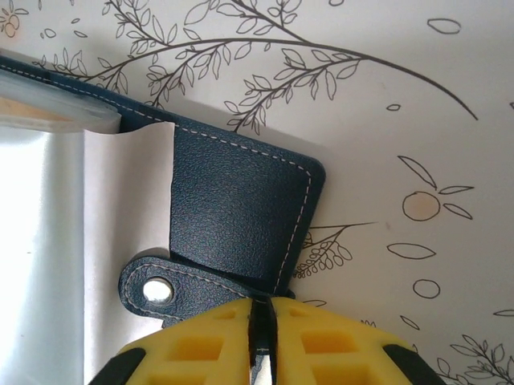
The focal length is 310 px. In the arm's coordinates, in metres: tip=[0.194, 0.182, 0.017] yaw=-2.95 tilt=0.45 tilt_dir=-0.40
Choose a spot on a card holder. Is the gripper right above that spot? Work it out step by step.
Card holder: pixel (245, 192)
Spot straight below the gripper: (263, 311)
Gap right in the picture ~ -0.005 m
Gap up in the picture ~ 0.036 m
Picture right, in the arm's axes = (cos(yaw), sin(yaw)) = (cos(-2.95), sin(-2.95)) = (-0.982, -0.190)
Picture up, in the arm's axes = (-sin(yaw), cos(yaw)) = (0.190, -0.982)
Move = gap right * picture right + gap up * picture up = -0.005 * (-0.982, -0.190) + 0.036 * (0.190, -0.982) = (0.012, -0.034) m
Target = tip + move = (0.194, 0.182) + (0.012, -0.034) = (0.206, 0.148) m
Length of the move = sqrt(0.012**2 + (-0.034)**2) = 0.036 m
Lined up (within 0.02 m)? 0.036 >= 0.02, so no
